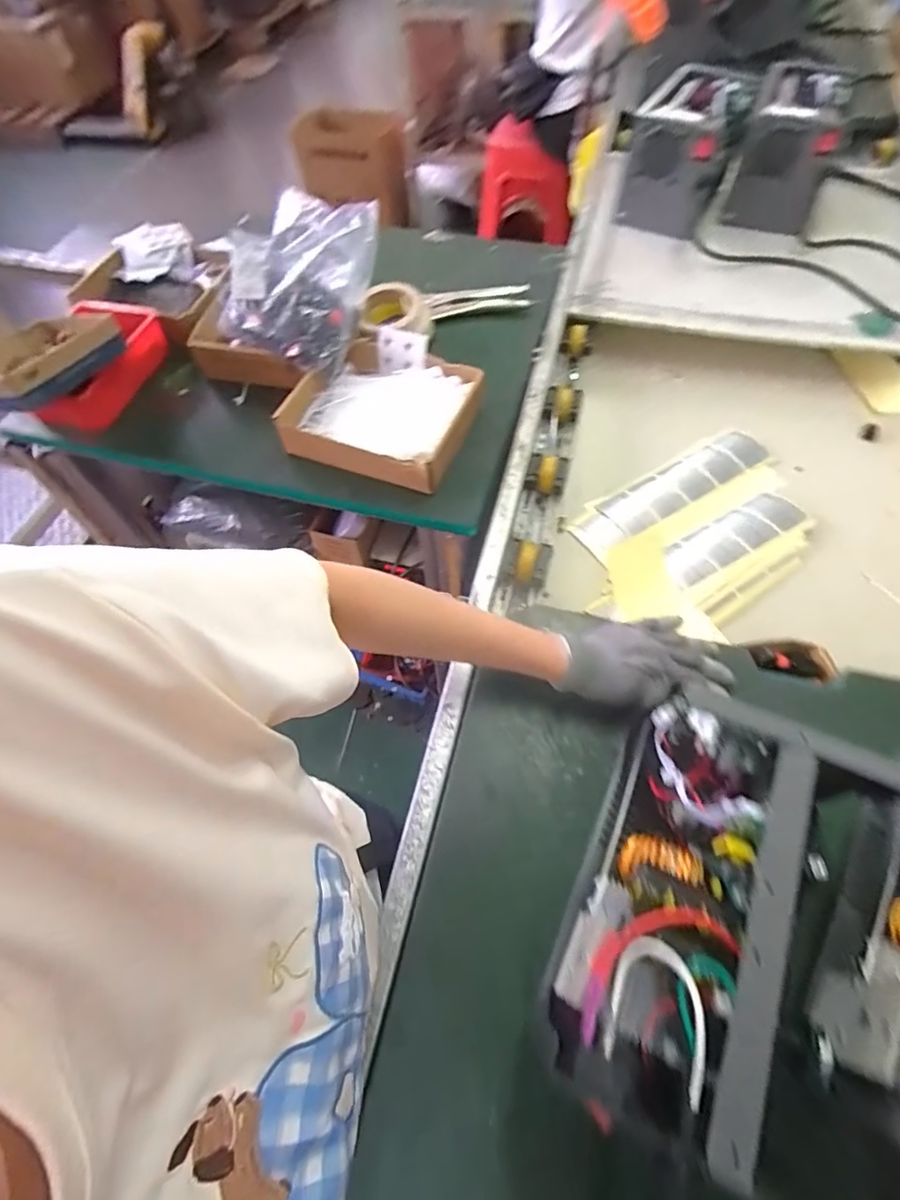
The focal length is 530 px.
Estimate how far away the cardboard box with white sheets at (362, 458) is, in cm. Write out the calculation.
Edge pixels: (289, 393), (463, 444)
Physical span ≈ 23.5 cm
Span in pixels = sqrt((463 - 289)^2 + (444 - 393)^2) = 181 px
Depth = focal length * physical span / span in pixels = 530 * 23.5 / 181 = 68.8 cm
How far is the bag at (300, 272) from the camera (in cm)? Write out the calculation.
Edge pixels: (308, 195), (278, 357)
Physical span ≈ 22.1 cm
Span in pixels = sqrt((308 - 278)^2 + (357 - 195)^2) = 165 px
Depth = focal length * physical span / span in pixels = 530 * 22.1 / 165 = 71.0 cm
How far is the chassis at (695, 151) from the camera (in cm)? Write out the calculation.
Edge pixels: (709, 65), (648, 231)
Physical span ≈ 32.4 cm
Span in pixels = sqrt((709 - 648)^2 + (231 - 65)^2) = 177 px
Depth = focal length * physical span / span in pixels = 530 * 32.4 / 177 = 97.0 cm
